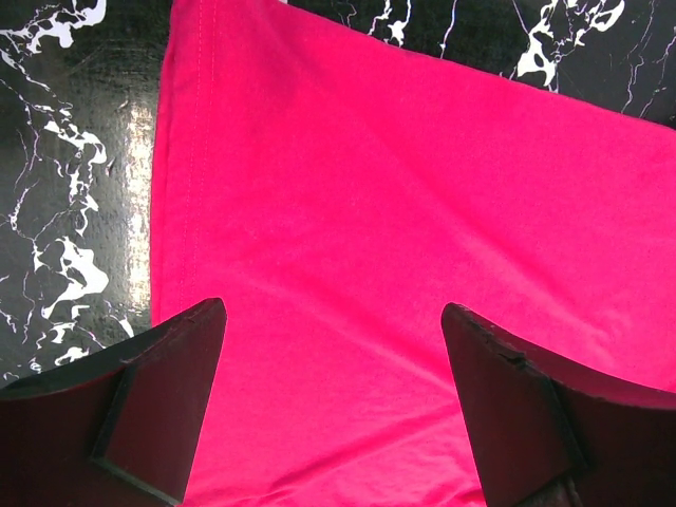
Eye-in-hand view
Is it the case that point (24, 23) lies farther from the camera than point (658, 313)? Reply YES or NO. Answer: NO.
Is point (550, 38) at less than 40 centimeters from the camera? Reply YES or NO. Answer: YES.
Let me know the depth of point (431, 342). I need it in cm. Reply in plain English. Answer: Approximately 33.0 centimeters.
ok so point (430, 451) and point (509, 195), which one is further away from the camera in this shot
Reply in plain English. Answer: My answer is point (430, 451).
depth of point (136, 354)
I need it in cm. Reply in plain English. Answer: About 9.0 centimeters from the camera.
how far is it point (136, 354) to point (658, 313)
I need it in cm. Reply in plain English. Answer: I'd say 44.1 centimeters.
